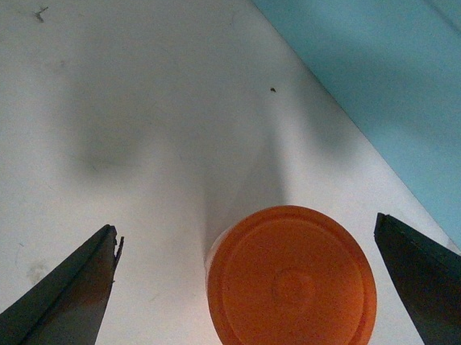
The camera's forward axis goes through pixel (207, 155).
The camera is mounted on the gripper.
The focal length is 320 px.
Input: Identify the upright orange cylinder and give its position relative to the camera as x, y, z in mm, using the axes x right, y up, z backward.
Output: [22, -32, -85]
